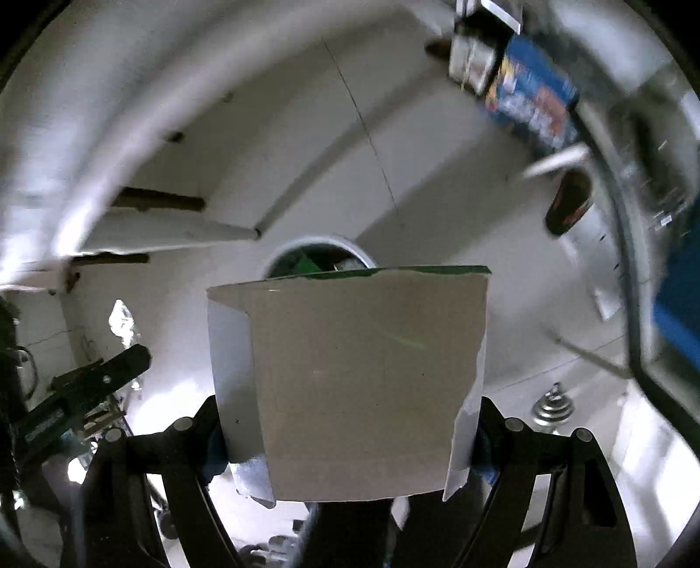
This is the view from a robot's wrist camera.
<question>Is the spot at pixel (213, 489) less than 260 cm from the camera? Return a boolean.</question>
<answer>true</answer>
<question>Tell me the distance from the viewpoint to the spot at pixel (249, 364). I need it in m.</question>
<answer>0.071 m</answer>
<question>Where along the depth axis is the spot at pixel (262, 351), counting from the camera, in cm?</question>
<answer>7.1 cm</answer>
